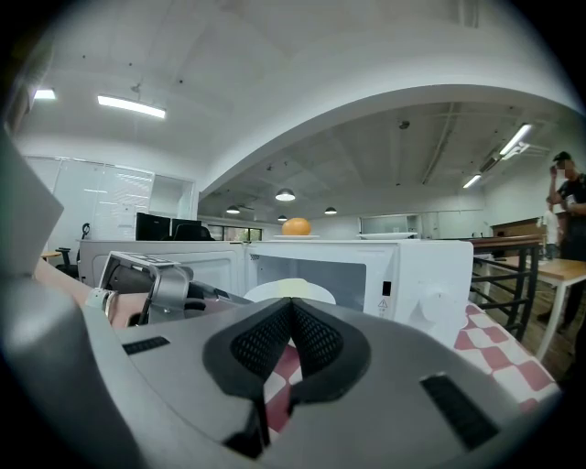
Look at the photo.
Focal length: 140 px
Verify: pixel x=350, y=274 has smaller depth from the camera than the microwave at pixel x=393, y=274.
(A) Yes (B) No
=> B
